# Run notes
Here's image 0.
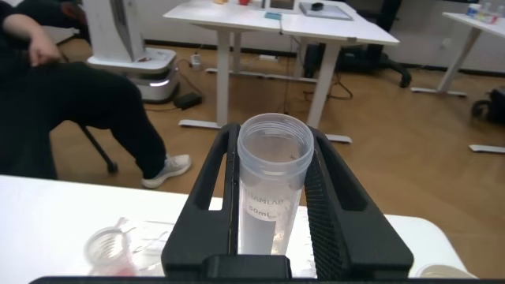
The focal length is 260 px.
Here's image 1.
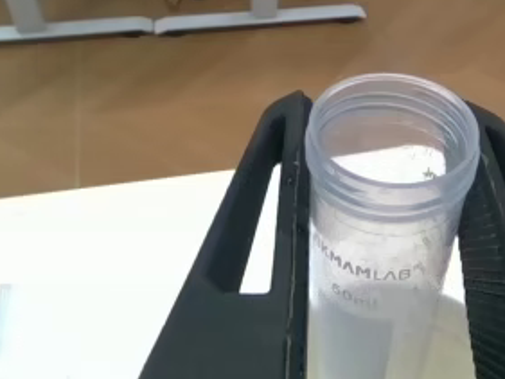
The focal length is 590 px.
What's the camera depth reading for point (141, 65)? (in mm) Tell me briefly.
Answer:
1506 mm, roughly.
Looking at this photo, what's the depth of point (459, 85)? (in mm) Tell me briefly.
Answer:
Around 1452 mm.
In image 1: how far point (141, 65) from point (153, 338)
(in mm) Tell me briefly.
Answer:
Around 1337 mm, point to point.
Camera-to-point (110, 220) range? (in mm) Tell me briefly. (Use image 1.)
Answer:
282 mm.
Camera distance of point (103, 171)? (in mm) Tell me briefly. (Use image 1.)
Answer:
Maybe 1271 mm.
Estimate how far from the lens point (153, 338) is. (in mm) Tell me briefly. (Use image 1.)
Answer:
Approximately 244 mm.
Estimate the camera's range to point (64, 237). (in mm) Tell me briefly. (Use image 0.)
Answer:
Maybe 326 mm.
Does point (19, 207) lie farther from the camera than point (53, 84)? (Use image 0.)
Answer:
no
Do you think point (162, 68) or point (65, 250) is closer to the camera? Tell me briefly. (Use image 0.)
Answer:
Pretty sure it's point (65, 250).
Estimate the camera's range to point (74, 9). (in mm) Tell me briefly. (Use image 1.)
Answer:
The depth is 1675 mm.
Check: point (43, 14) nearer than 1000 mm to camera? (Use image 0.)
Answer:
no
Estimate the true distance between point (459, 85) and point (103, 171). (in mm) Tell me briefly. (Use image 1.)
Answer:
About 893 mm apart.
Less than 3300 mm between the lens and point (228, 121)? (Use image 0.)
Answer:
yes
